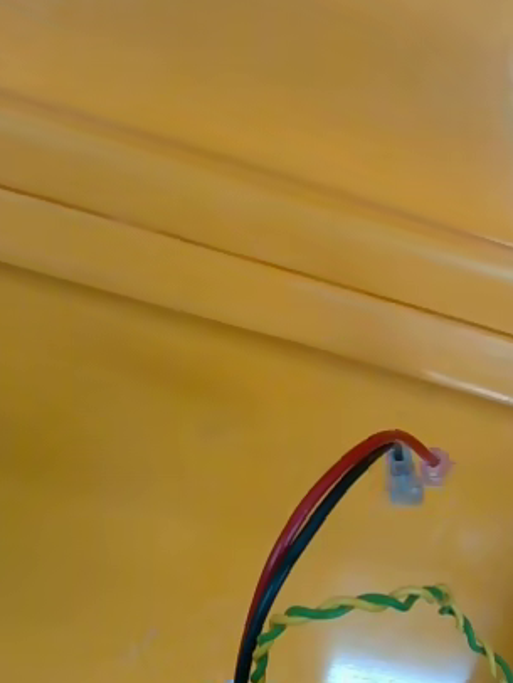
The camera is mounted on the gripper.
Which is nearer in depth, pixel [209, 555] or pixel [476, 100]? -> pixel [476, 100]
camera to pixel [195, 354] distance pls
In centimeters, please. No need to be exact. -> 22
What's the range from the camera to pixel [273, 677]? In centimeters, please. No need to be exact. -> 25
Tell me how far into the scene pixel [96, 15] sits, measured from the camera. In centimeters, please. No need to be exact. -> 20
What is the depth value of pixel [370, 544]? In centimeters, please. No need to be exact. -> 23
